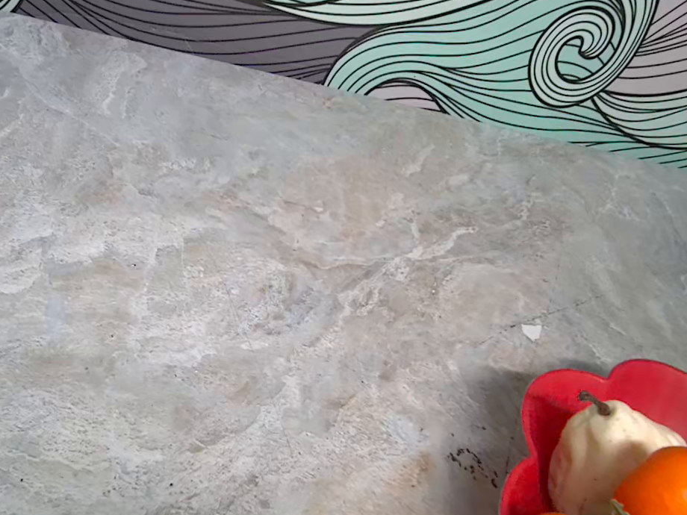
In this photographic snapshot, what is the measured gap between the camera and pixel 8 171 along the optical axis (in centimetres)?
35.3

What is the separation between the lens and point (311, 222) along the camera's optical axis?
0.418 metres

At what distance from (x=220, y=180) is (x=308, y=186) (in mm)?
77

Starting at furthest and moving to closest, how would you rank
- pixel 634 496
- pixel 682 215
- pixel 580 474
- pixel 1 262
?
pixel 682 215 > pixel 1 262 > pixel 580 474 > pixel 634 496

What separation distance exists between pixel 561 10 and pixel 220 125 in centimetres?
39.4

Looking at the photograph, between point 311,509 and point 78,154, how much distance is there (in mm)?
312

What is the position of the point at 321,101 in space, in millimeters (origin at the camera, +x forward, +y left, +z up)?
(572, 29, 152)

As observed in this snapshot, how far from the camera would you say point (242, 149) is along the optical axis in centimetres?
46.2

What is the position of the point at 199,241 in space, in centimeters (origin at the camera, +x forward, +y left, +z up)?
(36.4, 10.7, 1.0)

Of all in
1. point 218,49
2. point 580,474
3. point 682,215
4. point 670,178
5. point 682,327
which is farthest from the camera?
point 670,178

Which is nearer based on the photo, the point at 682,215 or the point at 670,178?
the point at 682,215

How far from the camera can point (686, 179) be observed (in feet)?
2.320

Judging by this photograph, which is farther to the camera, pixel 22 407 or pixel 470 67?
pixel 470 67

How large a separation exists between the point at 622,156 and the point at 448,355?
465 millimetres

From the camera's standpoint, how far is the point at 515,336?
398 millimetres

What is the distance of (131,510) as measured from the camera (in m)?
0.218

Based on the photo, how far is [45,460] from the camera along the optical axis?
0.726 ft

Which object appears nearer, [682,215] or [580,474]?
[580,474]

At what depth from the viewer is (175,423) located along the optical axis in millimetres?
258

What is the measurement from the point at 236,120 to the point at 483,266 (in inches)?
10.20

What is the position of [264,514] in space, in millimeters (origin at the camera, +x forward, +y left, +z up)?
(239, 40, -123)

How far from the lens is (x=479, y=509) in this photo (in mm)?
281

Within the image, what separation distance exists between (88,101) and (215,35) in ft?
0.606
